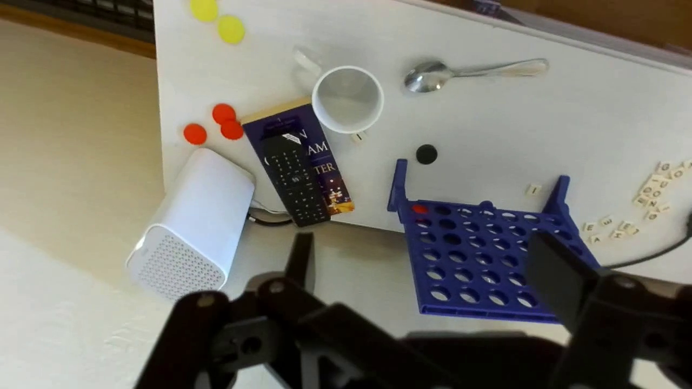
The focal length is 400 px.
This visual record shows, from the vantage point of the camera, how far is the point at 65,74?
0.945m

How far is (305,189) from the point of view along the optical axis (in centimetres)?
57.9

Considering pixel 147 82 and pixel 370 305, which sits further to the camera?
pixel 147 82

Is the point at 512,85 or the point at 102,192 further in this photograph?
the point at 102,192

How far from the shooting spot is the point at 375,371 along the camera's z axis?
0.076 meters

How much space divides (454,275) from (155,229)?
0.351 metres

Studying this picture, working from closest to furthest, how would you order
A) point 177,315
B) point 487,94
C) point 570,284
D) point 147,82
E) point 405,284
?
point 177,315 < point 570,284 < point 487,94 < point 405,284 < point 147,82

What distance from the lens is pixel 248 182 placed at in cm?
59.3

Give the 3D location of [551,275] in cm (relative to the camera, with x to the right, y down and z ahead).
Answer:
(7.2, 2.8, 14.1)

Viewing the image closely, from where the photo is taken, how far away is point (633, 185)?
2.074 ft

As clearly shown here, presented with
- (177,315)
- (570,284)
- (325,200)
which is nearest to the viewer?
(177,315)

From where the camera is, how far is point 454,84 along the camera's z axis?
1.784ft

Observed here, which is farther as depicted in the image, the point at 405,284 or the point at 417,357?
the point at 405,284

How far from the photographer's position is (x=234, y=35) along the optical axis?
504mm

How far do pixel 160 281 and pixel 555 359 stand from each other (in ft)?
1.550

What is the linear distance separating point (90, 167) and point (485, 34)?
0.705 m

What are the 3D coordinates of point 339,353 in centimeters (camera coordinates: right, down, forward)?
(-0.2, 3.3, 8.3)

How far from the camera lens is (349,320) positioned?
0.303 ft

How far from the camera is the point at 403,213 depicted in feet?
1.875

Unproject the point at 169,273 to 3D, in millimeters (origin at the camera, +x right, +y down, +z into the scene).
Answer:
(-209, 89, 464)

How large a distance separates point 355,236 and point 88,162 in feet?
1.690

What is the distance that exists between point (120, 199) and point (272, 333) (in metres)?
0.691

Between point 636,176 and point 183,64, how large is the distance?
0.692 meters
